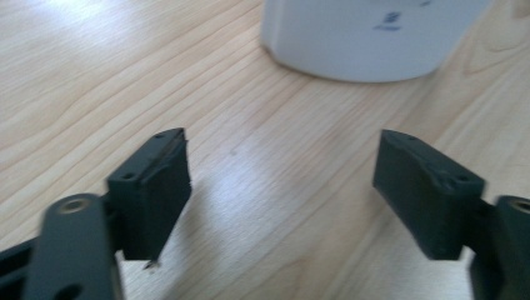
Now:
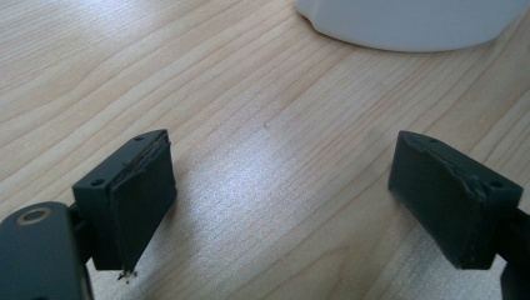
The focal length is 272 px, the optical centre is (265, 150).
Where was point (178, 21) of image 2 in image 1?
[152, 56]
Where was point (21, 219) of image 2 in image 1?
on the gripper
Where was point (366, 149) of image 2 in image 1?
[322, 170]
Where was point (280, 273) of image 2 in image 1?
[245, 285]
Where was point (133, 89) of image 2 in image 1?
[110, 120]
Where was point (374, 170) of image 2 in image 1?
[328, 189]
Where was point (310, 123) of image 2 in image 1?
[273, 148]
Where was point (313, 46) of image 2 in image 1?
[275, 77]
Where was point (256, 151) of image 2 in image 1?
[224, 175]
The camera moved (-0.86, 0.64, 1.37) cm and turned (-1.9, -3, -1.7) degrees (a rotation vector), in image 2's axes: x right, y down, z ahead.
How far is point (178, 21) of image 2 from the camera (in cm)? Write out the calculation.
In image 1: (152, 56)
Lens distortion: small
Without the rotation = (152, 56) rotated by (1.9, 3, 1.7) degrees = (170, 45)
Disparity in y = 45 - 21 = 24 px
Pixels from centre = 45 - 150 = -105 px
Depth = (focal length · move down - pixels from centre · move ahead) / disparity = (272 · 0.64 - (-105) · 1.37) / 24 = (174.08 - (-143.85)) / 24 = 317.93 / 24 = 13.2 cm
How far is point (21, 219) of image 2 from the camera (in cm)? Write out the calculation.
In image 1: it moves with the camera, so can't triangulate
Estimated depth ≈ 6.0 cm
